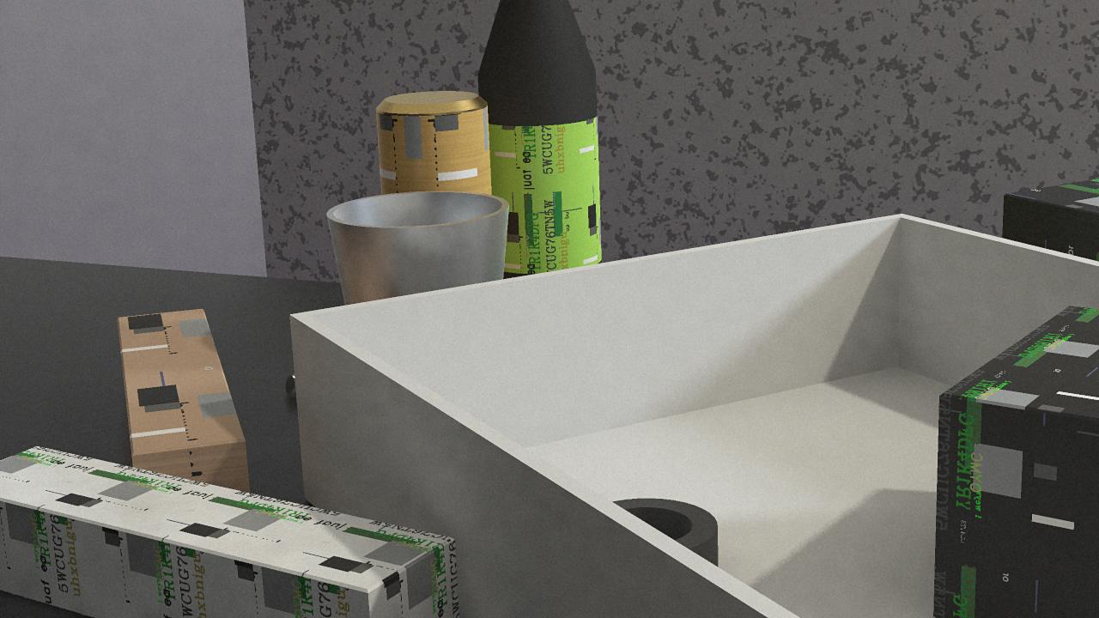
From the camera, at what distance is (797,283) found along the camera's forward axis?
0.725 m

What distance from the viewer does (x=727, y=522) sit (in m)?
0.590

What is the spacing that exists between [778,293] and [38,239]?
2.983m

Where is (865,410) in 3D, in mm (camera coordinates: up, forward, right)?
(-44, 704, 138)

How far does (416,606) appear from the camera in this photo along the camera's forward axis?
1.609 feet

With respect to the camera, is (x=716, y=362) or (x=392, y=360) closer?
(x=392, y=360)

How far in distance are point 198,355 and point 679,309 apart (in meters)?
0.210

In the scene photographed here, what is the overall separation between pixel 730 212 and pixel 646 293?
0.569 metres

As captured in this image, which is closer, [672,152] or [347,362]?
[347,362]

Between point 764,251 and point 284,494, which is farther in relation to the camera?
point 764,251

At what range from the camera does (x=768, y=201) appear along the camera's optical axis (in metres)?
1.229

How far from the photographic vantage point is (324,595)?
47.8cm

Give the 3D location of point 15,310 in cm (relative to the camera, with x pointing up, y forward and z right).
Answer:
(-0.1, 94.5, -31.2)

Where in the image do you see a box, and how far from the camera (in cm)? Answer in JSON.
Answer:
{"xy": [180, 400], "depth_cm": 64.4}

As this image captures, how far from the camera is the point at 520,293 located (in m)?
0.658

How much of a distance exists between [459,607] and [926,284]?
31.9cm

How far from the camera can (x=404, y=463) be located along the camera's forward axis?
534 mm

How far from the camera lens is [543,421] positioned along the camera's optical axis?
676mm
